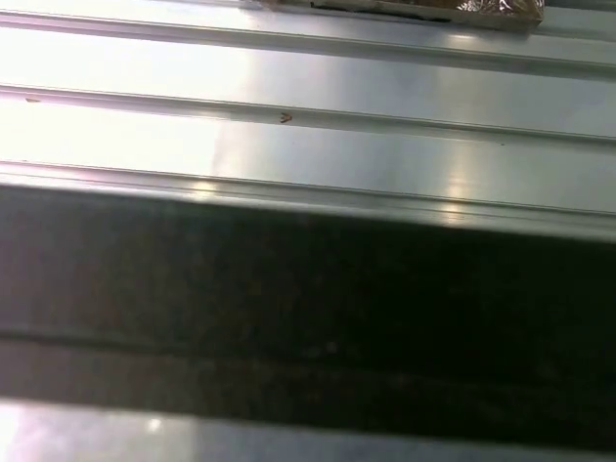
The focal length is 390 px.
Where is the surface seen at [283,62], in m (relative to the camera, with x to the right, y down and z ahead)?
(-0.013, -0.089, 0.204)

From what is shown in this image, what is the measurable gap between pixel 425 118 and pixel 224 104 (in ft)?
0.344

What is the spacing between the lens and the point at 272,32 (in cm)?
20.3

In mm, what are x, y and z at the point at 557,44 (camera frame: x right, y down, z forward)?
(133, -99, 206)

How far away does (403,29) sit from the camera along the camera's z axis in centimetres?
20.6

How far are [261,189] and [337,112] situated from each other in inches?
2.21

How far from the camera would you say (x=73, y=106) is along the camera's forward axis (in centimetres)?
20.0

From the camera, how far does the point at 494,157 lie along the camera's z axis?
0.201m

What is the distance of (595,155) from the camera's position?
0.665 ft

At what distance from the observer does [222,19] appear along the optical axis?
0.204 metres

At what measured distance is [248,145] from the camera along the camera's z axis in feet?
0.654

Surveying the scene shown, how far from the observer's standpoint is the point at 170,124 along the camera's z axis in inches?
7.88

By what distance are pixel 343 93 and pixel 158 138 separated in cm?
9.8

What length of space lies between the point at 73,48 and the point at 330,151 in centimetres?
14.6

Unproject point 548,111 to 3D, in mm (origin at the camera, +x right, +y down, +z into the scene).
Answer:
(127, -63, 204)

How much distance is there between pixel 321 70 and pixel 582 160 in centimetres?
14.4

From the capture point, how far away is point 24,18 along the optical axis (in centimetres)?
20.4

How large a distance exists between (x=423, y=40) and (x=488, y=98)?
46mm
